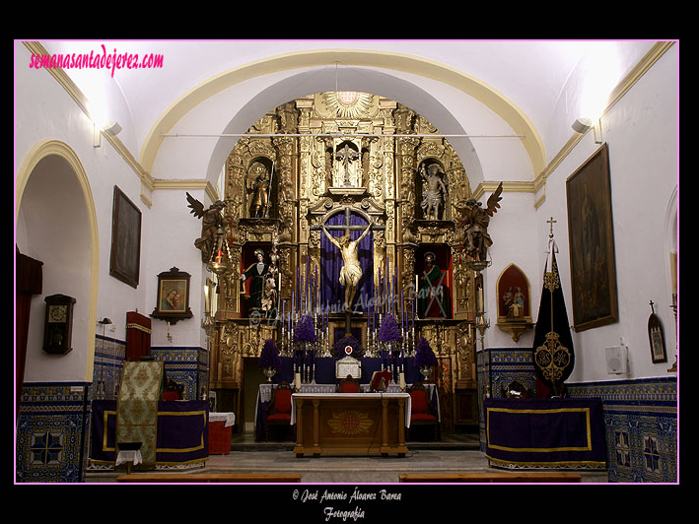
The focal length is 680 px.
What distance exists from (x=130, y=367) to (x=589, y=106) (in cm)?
633

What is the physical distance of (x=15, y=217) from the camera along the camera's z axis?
5516 millimetres

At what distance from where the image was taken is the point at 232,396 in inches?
562

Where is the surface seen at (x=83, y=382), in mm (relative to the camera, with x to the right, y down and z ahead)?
(-3143, 1426, 8057)

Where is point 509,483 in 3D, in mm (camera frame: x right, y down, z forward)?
(1129, 1564, 4837)

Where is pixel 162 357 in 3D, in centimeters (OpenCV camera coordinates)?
(-277, 141, 1011)

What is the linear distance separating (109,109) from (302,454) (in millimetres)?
5282

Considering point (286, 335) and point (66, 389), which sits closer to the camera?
point (66, 389)

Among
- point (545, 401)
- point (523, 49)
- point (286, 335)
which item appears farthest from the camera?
point (286, 335)

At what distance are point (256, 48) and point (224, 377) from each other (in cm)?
696

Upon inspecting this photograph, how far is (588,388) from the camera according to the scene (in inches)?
337

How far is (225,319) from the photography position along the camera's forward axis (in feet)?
47.1

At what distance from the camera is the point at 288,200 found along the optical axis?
624 inches

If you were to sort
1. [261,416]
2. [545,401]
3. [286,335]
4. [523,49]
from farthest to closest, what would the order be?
1. [286,335]
2. [261,416]
3. [523,49]
4. [545,401]

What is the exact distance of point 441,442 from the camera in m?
11.5

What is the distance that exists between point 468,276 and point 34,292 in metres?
9.30

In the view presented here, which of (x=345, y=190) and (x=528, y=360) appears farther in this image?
(x=345, y=190)

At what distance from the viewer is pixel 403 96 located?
11.4 metres

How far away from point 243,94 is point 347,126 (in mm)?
5589

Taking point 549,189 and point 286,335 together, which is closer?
point 549,189

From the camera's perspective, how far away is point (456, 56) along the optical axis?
10.5 m

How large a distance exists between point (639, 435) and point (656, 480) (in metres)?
0.50

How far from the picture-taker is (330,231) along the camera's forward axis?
1570 cm
